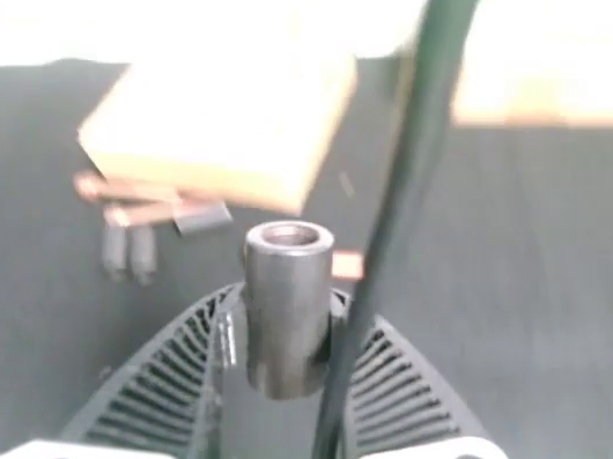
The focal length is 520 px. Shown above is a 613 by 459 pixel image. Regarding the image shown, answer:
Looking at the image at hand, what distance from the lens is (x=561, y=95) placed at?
40.2 centimetres

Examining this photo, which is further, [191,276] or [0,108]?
[0,108]

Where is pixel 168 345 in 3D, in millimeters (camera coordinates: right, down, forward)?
(-27, 23, 104)

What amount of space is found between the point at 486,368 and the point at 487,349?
0.011 meters

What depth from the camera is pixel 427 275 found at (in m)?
0.331

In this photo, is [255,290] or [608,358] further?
[608,358]

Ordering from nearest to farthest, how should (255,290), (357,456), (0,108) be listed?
1. (357,456)
2. (255,290)
3. (0,108)

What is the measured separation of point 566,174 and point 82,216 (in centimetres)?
34.5

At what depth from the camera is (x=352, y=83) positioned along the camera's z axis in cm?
46.1

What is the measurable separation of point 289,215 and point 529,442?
19.5 centimetres

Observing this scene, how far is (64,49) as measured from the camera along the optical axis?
1.669ft

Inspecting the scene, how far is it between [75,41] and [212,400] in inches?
19.81

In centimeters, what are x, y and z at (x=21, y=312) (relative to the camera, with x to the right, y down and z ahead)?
(-18.5, 5.4, 33.9)

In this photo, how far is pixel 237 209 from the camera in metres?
0.368

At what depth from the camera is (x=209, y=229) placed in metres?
0.363

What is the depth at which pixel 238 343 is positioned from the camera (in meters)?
0.121

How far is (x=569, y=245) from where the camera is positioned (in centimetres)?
32.9

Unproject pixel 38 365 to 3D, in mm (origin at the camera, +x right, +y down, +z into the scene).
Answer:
(-161, 82, 316)

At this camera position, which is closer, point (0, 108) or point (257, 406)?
point (257, 406)

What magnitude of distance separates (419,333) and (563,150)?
0.594 feet

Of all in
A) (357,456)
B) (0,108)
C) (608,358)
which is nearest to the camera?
(357,456)

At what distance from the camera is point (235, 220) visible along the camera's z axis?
364mm

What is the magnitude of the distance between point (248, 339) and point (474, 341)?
0.700 ft
